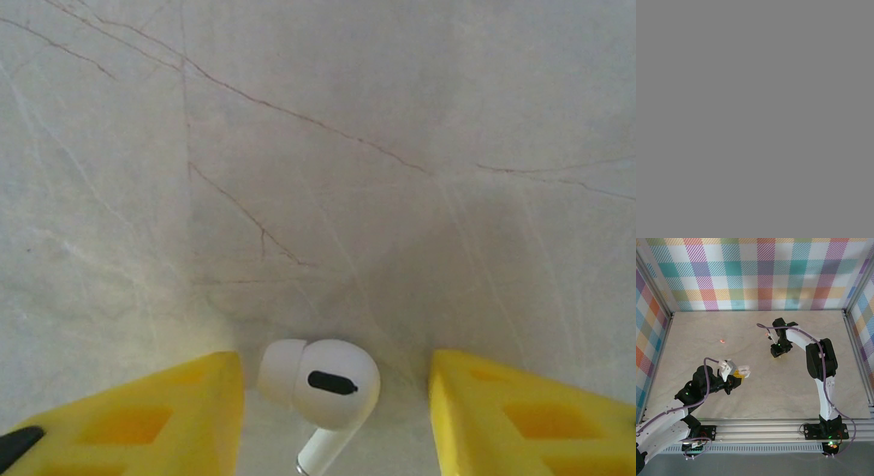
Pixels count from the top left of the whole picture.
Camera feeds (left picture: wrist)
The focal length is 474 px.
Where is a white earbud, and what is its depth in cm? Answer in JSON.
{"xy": [330, 382], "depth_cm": 8.3}
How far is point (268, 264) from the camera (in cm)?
8.8
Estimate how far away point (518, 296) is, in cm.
8.7
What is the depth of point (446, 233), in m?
0.084
